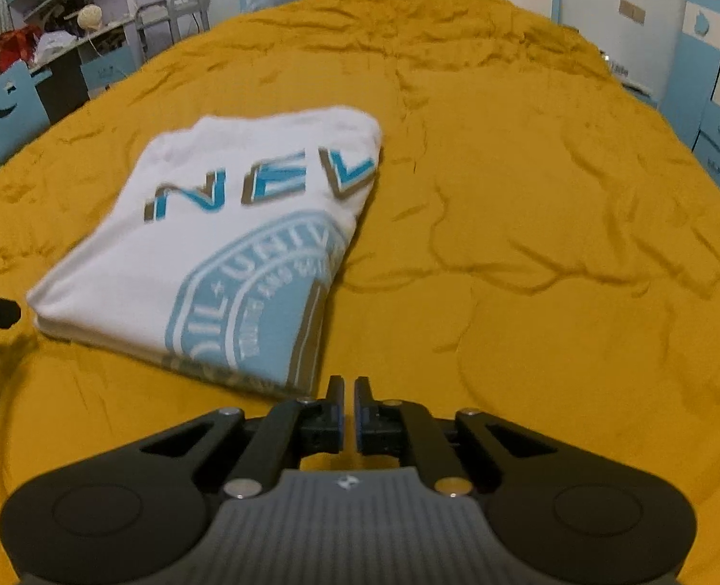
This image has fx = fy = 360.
- The spot at (561, 151) — depth?
A) 96.3 cm
B) 154.7 cm
C) 37.3 cm
D) 60.0 cm
- C
- Need depth of the spot at (642, 273) from the camera.
A) 16.9 cm
B) 23.9 cm
- B
- please estimate depth for the spot at (650, 304)
A) 21.8 cm
B) 70.1 cm
C) 125.8 cm
D) 39.1 cm
- A
- Taking 12 cm as the threshold, is the spot at (452, 265) beyond it from the camera?
A) Yes
B) No
- A
- What's the range from the camera to the spot at (384, 432)?
A) 18.2 cm
B) 9.0 cm
- B
- what is distance of the spot at (356, 263) to the camera
A) 15.3 cm
B) 25.3 cm
- B
- What's the camera's distance to the spot at (380, 335)?
A) 21.5 cm
B) 9.9 cm
- A
